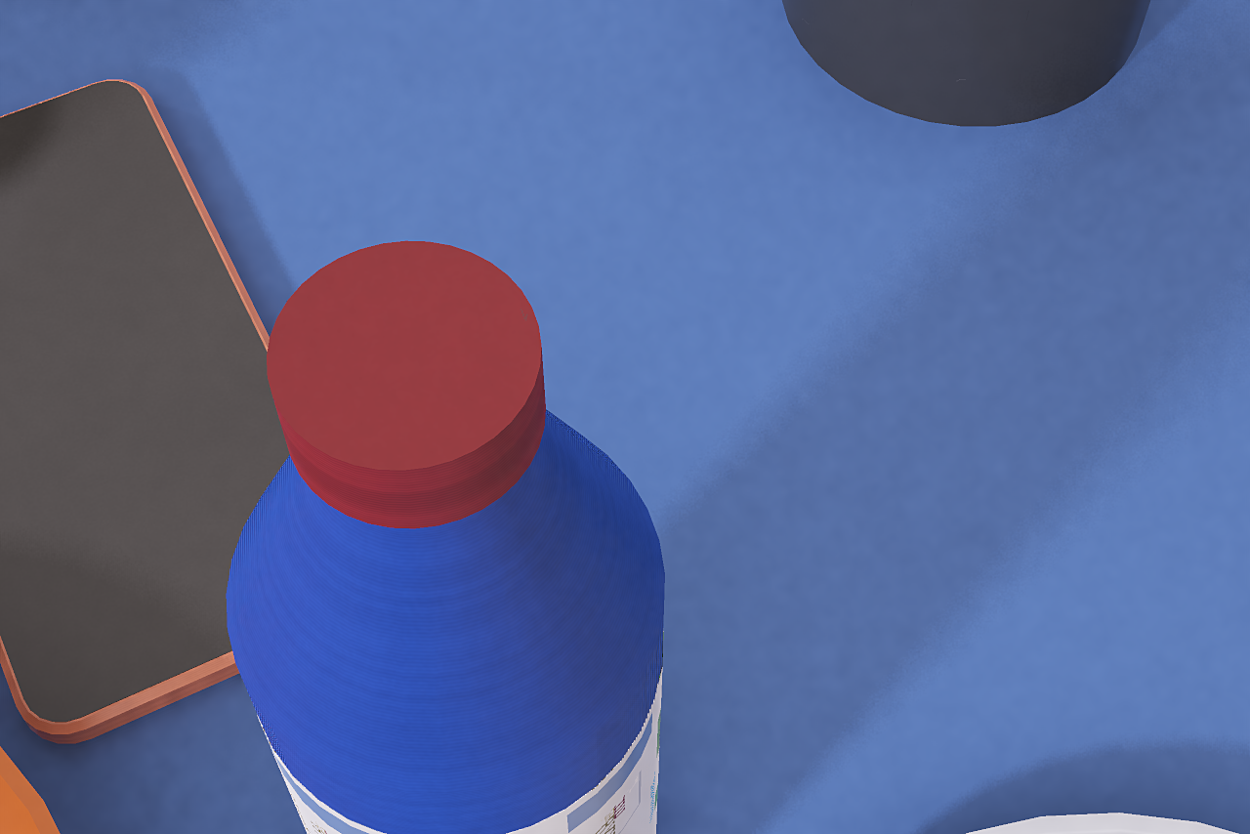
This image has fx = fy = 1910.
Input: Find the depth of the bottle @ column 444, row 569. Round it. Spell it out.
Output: twenty-two centimetres
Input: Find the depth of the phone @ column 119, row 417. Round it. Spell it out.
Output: forty-one centimetres
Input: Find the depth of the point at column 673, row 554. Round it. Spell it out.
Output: forty-one centimetres
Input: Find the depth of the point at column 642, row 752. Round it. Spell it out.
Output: twenty-seven centimetres
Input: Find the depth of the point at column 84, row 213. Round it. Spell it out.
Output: forty-four centimetres
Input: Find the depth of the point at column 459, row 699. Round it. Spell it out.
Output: twenty-three centimetres
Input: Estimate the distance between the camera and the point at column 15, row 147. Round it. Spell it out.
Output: forty-five centimetres
